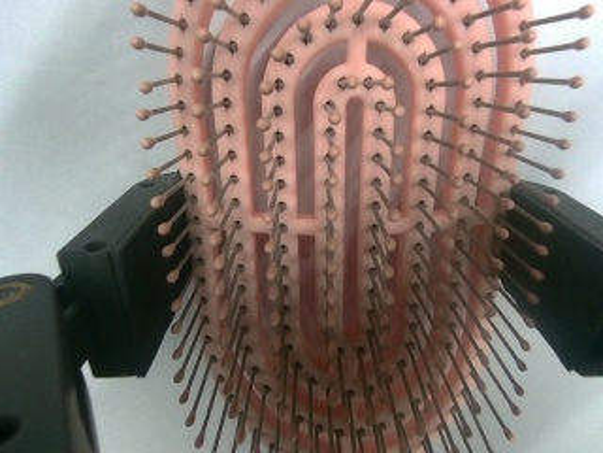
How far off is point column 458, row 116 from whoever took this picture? 8cm
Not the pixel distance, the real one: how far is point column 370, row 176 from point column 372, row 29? 3cm
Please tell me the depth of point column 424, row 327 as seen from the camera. 9cm
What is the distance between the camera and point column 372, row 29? 7cm
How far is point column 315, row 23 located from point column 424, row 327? 7cm
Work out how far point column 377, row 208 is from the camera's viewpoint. 8cm
